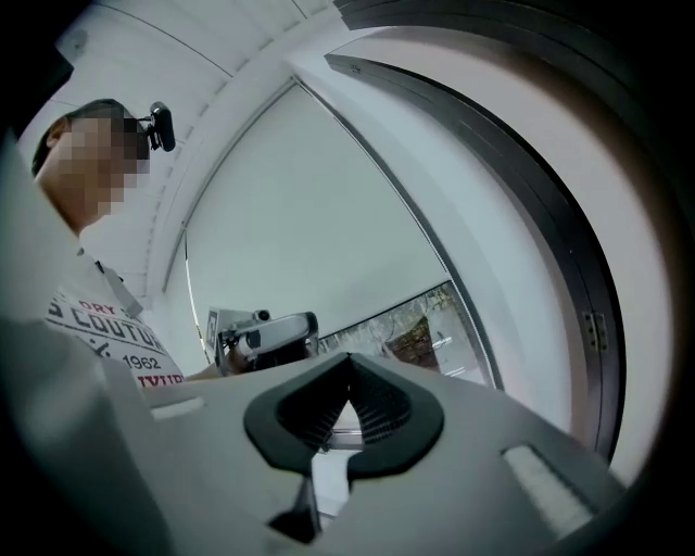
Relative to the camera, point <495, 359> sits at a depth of 36 cm.
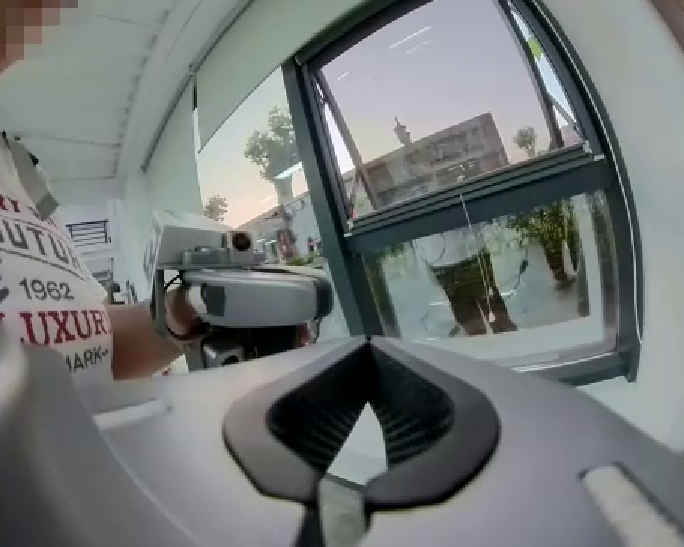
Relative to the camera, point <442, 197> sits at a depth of 57 cm.
